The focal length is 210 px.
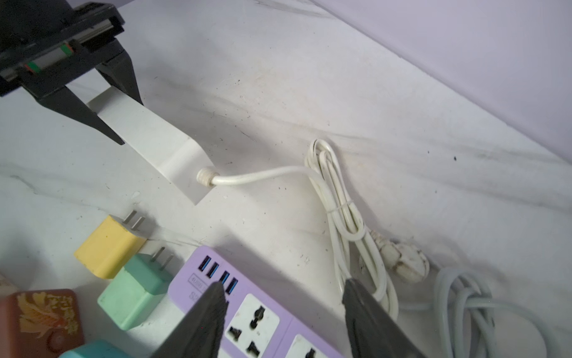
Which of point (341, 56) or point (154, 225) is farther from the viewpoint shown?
point (341, 56)

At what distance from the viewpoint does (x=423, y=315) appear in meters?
0.208

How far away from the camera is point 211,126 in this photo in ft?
0.948

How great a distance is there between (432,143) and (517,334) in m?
0.196

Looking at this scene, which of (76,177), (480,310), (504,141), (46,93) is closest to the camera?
(46,93)

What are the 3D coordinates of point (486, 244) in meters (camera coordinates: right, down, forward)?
(0.217, 0.066, 0.233)

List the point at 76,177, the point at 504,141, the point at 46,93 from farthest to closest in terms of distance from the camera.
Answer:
the point at 504,141
the point at 76,177
the point at 46,93

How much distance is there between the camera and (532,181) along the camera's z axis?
10.26 inches

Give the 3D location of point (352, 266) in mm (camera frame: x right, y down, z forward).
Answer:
(68, 84, 221)

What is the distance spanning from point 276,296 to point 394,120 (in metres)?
0.260

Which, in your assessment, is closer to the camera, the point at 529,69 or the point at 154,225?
the point at 154,225

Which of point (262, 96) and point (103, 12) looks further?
point (262, 96)

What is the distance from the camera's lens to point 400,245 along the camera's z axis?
8.45 inches

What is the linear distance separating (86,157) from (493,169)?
0.520 meters

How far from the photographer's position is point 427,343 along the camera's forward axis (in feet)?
0.657

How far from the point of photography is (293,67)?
334mm

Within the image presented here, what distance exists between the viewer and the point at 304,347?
0.175 meters

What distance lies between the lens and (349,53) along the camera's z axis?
347 mm

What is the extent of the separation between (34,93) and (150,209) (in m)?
0.133

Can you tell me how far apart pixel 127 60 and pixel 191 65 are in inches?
6.02

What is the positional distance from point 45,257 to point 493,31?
1.939 ft

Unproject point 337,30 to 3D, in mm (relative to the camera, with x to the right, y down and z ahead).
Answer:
(92, -248, 371)

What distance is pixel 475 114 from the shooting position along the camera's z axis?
0.300 m
